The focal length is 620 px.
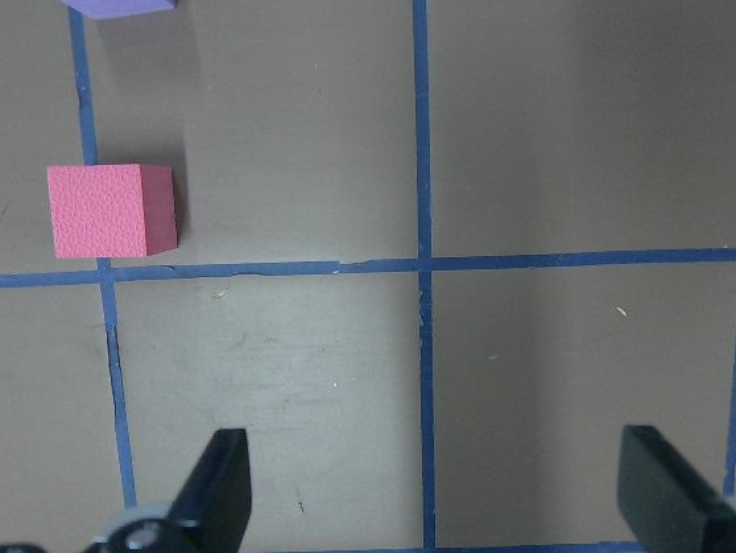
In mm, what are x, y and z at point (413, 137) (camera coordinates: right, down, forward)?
(33, -100, 445)

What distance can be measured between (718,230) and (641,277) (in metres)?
0.065

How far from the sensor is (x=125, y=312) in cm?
47.4

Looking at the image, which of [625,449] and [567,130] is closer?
[625,449]

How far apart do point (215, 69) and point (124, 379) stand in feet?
0.799

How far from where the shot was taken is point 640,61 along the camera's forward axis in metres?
0.430

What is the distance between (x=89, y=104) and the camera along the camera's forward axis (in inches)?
17.70

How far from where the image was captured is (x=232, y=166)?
453mm

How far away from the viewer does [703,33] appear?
0.425 m

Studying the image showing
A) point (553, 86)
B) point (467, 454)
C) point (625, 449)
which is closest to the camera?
point (625, 449)

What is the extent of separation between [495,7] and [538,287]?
7.91 inches

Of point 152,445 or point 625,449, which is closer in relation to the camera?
point 625,449

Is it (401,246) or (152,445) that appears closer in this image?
(401,246)

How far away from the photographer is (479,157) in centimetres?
44.5

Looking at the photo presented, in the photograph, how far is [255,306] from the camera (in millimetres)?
469

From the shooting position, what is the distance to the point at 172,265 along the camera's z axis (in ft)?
1.531

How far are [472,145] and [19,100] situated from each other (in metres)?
0.327

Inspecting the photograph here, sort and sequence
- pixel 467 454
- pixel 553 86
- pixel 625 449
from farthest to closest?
pixel 467 454 > pixel 553 86 > pixel 625 449

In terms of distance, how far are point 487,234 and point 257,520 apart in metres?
0.293

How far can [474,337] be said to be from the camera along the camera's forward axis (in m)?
0.467

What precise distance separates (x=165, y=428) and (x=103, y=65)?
0.273 m

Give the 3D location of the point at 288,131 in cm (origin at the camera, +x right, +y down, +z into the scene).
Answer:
(-5.7, -10.4, 44.7)

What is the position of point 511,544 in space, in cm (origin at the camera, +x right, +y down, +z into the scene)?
(11.7, 21.8, 49.5)
